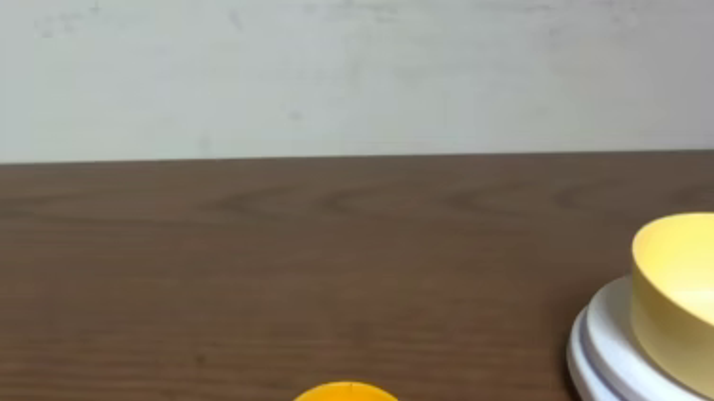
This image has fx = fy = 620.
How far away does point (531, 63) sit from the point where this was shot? approx. 61.0 cm
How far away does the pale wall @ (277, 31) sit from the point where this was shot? approx. 55.9 cm
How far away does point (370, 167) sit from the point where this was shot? approx. 60.7 cm
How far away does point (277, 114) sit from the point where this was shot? approx. 59.4 cm
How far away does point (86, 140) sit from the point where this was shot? approx. 57.6 cm
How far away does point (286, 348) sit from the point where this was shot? approx. 36.3 cm
